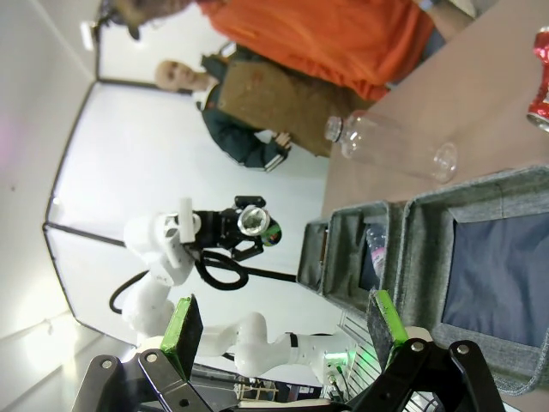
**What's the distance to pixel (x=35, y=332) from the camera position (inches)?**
62.9in from the camera.

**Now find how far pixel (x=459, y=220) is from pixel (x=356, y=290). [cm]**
They're about 37.5cm apart.

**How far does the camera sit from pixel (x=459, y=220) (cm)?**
Maybe 42.3cm.

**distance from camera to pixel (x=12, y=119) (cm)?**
I'd say 126.0cm.

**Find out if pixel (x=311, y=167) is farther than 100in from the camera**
no

